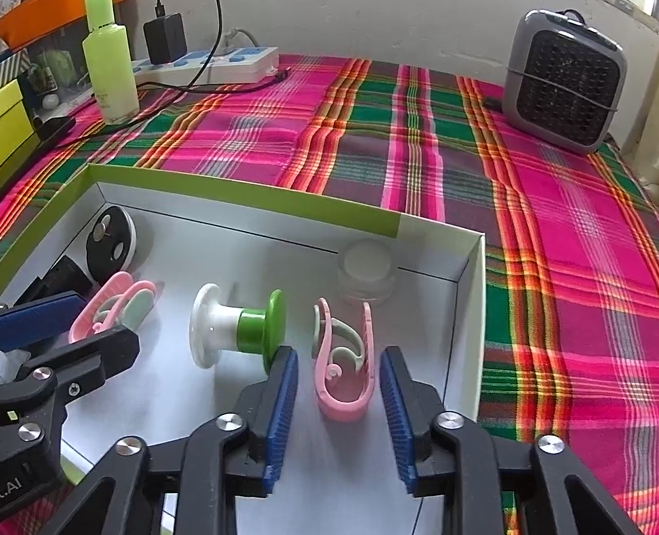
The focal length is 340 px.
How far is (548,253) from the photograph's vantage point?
178 millimetres

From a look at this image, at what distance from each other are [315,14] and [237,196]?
1.450 ft

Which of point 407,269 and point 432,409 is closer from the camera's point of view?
point 432,409

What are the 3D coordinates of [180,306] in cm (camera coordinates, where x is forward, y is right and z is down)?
(15.3, -7.2, 1.9)

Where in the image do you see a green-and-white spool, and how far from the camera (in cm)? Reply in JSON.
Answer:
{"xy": [239, 324], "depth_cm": 11.9}

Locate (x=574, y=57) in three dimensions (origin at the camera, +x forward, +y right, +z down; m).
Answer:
(0.200, 0.218, -0.189)

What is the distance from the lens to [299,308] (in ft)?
0.51

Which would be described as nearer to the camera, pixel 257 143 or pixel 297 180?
pixel 297 180

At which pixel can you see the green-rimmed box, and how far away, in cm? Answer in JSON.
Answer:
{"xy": [439, 321], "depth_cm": 14.8}

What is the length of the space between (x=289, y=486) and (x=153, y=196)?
0.557 ft

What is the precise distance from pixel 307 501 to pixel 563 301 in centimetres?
16.3

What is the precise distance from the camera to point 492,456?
62 mm

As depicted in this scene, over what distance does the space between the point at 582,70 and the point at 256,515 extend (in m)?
0.39

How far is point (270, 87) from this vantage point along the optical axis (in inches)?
12.84

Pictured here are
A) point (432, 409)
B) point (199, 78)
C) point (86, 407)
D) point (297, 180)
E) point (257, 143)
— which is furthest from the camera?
point (199, 78)

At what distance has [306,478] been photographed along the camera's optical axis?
107 millimetres

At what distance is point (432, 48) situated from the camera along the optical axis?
1.396ft

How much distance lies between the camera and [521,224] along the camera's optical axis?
0.630ft

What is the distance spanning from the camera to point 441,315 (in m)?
0.15
